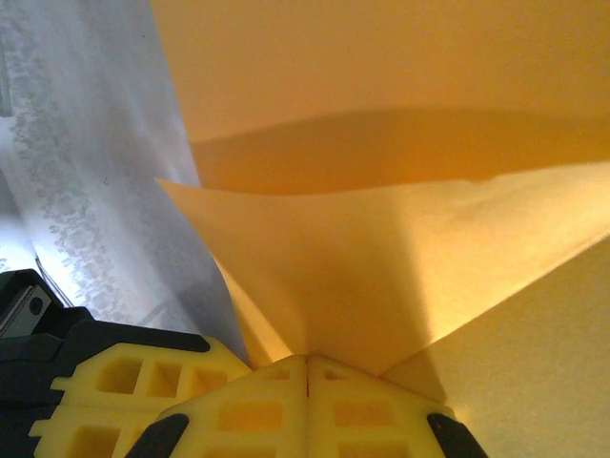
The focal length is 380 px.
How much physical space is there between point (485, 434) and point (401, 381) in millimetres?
17

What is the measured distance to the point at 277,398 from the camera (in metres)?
0.07

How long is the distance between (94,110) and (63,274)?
315 millimetres

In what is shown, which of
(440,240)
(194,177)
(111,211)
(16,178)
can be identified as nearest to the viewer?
(440,240)

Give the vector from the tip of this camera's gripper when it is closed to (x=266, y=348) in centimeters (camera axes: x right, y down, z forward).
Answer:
(-1.2, -0.1, 1.7)

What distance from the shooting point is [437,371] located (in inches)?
2.58

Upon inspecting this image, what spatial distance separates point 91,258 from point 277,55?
0.785 ft

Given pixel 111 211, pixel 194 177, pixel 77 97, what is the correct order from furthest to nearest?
pixel 111 211 → pixel 77 97 → pixel 194 177

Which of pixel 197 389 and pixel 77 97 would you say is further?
pixel 77 97

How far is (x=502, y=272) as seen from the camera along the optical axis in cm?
5.1

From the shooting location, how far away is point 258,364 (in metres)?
0.12

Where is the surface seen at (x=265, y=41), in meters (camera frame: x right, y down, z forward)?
(-0.007, -0.035, 0.068)

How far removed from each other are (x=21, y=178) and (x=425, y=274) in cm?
44.8

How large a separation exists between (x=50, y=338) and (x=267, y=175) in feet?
0.26

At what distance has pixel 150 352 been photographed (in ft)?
0.36

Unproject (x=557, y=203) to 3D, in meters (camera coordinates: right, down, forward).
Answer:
(0.030, -0.003, 0.044)

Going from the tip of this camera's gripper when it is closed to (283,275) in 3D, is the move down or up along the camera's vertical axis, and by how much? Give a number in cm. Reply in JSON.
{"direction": "up", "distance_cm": 2.5}

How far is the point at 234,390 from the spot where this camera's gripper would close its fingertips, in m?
0.03

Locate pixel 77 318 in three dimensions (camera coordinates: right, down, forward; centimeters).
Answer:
(-8.8, 3.3, 14.3)

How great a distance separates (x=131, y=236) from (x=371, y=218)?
139mm

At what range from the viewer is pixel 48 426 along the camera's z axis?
8.9cm

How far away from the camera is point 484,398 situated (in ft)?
0.20

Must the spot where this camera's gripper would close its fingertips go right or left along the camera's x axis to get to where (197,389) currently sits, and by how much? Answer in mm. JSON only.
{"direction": "left", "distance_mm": 32}

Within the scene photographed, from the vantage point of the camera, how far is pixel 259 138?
0.08 meters

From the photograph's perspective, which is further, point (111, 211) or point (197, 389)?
point (111, 211)

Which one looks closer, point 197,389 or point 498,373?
point 498,373

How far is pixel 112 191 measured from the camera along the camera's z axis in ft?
0.55
